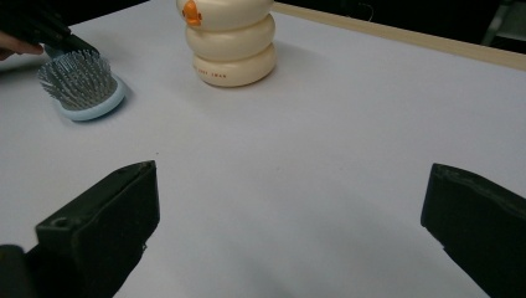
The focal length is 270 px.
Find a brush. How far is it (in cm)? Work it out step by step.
Position in the image: (77, 78)
Edges: (57, 102), (108, 65)
Apparent span = √((108 − 57)² + (102 − 65)²) = 63 px
Physical span ≈ 6.7 cm
Depth = focal length × physical span ÷ apparent span = 270 × 6.7 ÷ 63 = 28.7 cm
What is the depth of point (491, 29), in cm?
122.3
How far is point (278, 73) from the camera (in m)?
0.332
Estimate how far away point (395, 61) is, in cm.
33.1
